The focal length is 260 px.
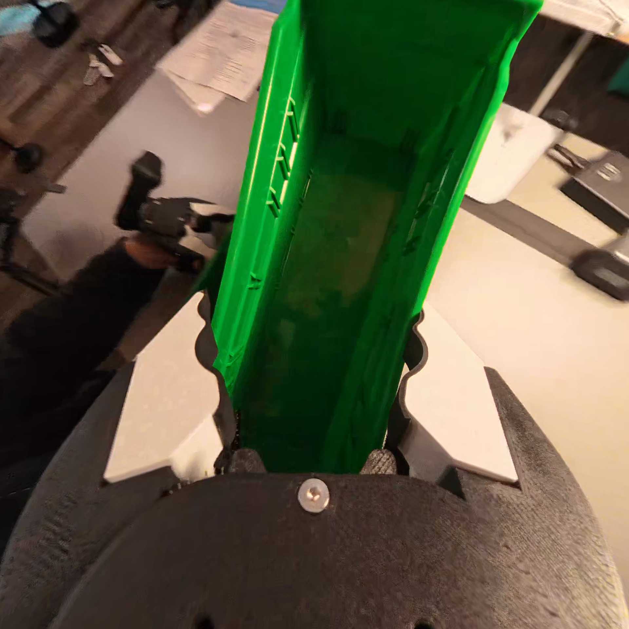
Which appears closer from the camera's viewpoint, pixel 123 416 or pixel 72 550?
pixel 72 550

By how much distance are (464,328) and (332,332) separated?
269 millimetres

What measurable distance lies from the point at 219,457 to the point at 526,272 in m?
0.465

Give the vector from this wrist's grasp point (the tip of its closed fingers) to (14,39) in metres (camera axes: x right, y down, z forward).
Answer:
(-2.669, -2.434, 2.196)

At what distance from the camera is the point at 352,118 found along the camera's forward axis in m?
0.190

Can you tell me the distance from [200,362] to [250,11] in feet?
2.830

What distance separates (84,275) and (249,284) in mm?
432

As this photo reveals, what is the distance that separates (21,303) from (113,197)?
72.75 inches

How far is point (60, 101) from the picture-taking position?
2052mm

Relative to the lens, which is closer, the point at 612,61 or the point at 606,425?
the point at 606,425

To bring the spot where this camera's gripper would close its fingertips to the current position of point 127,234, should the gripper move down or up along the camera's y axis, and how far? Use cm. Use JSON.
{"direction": "up", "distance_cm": 14.9}

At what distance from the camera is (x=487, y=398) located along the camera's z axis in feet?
0.249

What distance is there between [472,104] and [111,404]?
7.64 inches

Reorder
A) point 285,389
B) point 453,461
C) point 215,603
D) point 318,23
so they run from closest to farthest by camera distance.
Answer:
1. point 215,603
2. point 453,461
3. point 318,23
4. point 285,389

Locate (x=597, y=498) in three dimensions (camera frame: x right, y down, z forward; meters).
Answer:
(0.338, 0.219, 0.315)

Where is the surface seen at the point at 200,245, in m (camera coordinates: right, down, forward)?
(-0.169, -0.102, 0.389)

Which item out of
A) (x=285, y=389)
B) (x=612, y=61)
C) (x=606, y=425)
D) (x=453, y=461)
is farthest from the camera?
(x=612, y=61)

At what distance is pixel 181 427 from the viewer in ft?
0.216

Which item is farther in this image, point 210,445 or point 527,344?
point 527,344

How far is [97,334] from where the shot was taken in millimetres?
448

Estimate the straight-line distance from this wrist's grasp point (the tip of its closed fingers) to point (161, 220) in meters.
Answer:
0.337

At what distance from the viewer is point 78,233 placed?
0.563 meters

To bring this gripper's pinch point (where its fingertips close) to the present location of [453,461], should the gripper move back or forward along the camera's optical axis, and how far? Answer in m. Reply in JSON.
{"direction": "back", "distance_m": 0.092}

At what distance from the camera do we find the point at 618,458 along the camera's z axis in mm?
319

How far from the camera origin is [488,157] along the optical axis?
1.384 feet

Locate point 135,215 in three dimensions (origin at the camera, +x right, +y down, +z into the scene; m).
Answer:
(-0.244, -0.136, 0.361)

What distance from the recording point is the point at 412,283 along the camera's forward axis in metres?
0.127
